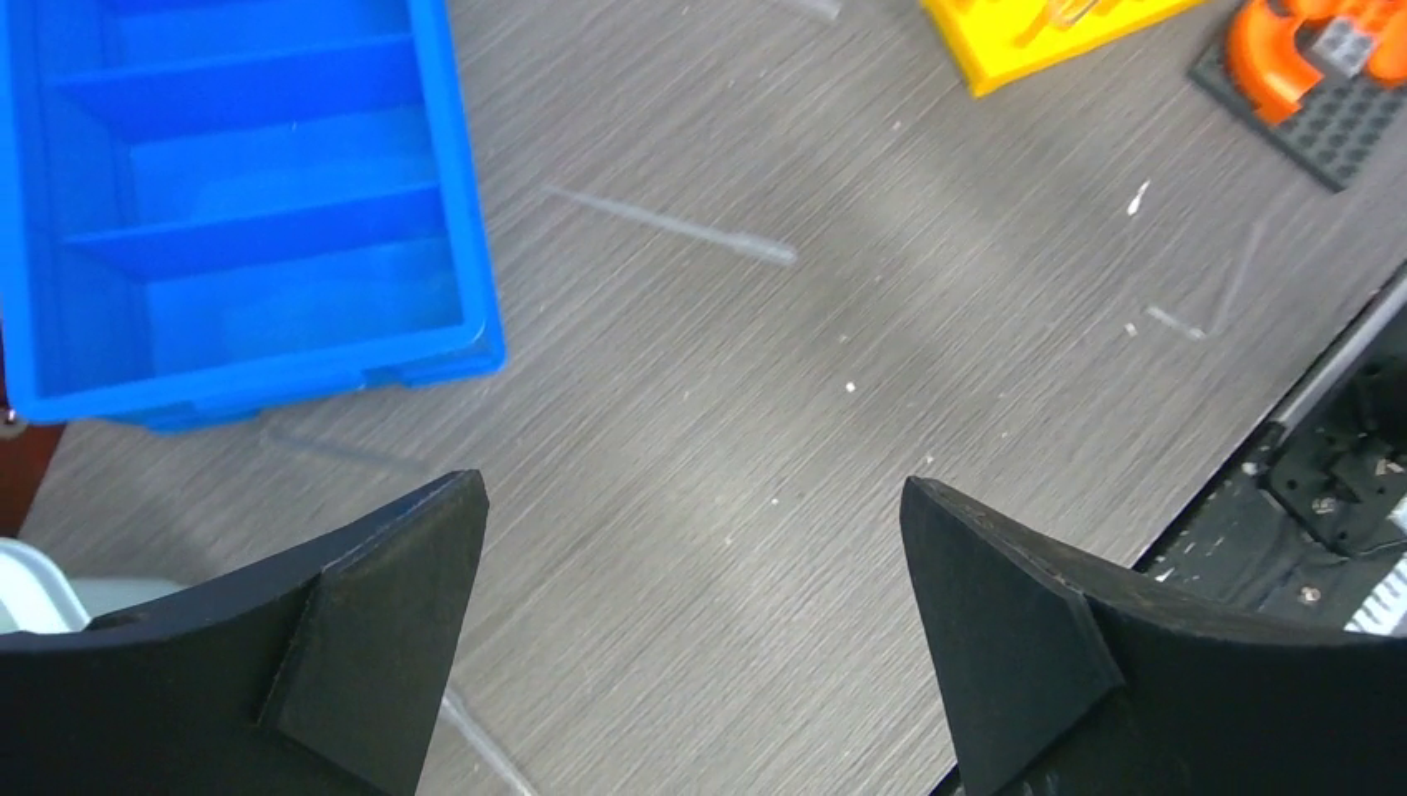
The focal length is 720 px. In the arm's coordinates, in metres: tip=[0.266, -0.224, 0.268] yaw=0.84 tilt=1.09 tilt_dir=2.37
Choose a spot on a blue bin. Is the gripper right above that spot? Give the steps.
Blue bin: pixel (246, 272)
Spot straight below the gripper: (658, 531)
Gap right in the picture ≈ -0.230 m
Gap up in the picture ≈ 0.141 m
Picture right, in the arm's axes = (cos(yaw), sin(yaw)) = (cos(0.84), sin(0.84)) = (0.667, 0.745)
Picture up, in the arm's axes = (-sin(yaw), cos(yaw)) = (-0.745, 0.667)
Move = gap right × picture right + gap up × picture up = -0.230 × (0.667, 0.745) + 0.141 × (-0.745, 0.667) = (-0.258, -0.077) m
Goal = tip + move = (0.266, -0.224) + (-0.258, -0.077) = (0.008, -0.301) m
Distance to move = √((-0.258)² + (-0.077)²) = 0.269 m
Lined up (within 0.02 m)? 0.269 ≥ 0.02, so no
